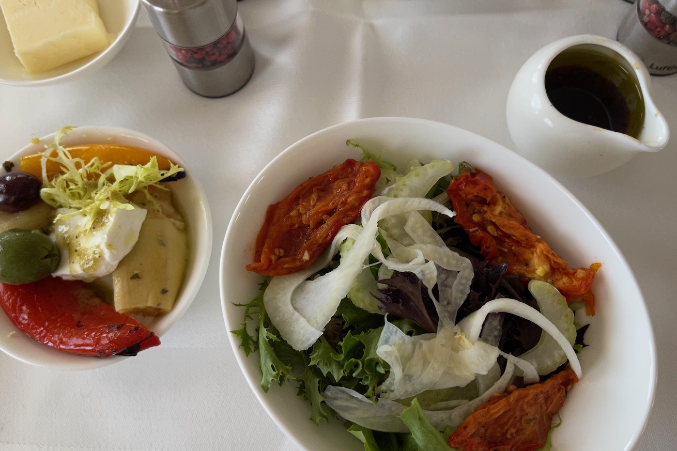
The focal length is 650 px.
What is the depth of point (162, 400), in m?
0.269
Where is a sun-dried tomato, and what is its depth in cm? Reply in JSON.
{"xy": [513, 236], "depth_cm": 22.9}
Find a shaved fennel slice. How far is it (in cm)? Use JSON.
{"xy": [393, 408], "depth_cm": 21.7}
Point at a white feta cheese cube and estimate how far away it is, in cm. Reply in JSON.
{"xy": [95, 241], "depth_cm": 24.7}
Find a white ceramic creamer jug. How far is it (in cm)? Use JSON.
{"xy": [571, 133], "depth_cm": 23.5}
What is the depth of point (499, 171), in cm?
23.5
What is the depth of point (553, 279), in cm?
22.6
